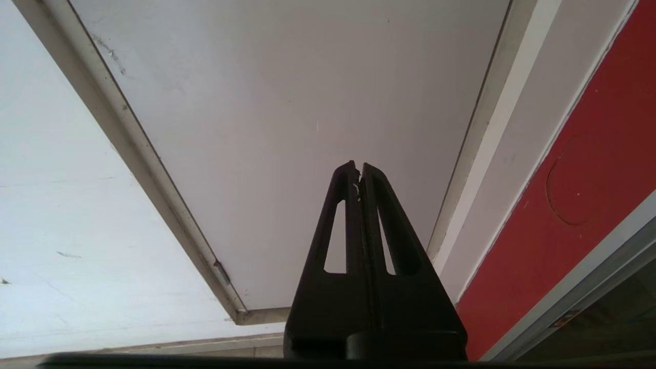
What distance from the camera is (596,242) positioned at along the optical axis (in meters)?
0.457

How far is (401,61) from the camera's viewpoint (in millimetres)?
445

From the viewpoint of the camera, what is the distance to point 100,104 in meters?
0.445

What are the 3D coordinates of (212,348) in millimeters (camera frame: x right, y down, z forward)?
(-389, 538, 1099)

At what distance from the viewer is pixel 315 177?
0.595 m

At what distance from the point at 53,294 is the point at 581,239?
107.8cm

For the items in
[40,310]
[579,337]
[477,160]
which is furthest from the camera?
[40,310]

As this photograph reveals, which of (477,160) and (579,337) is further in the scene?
(579,337)

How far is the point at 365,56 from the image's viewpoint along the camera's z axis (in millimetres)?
434

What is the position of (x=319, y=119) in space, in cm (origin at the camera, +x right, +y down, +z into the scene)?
(-1.7, -10.0, 50.4)

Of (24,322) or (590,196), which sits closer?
(590,196)

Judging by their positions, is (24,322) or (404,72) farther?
(24,322)

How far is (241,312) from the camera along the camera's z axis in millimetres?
1003

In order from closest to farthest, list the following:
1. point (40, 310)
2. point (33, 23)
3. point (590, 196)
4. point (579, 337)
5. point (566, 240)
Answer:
point (33, 23) < point (590, 196) < point (566, 240) < point (579, 337) < point (40, 310)

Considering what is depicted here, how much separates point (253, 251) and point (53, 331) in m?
0.701

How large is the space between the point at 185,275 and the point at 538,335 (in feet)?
2.525

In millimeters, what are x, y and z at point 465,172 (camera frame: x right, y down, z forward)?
(249, -25, 618)

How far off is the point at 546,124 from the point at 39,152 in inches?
29.28

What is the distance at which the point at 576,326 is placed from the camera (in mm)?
672

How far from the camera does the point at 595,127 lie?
441mm

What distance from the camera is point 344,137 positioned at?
1.745 ft

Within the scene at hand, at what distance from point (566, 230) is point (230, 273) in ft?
2.314

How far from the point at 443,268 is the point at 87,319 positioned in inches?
37.70
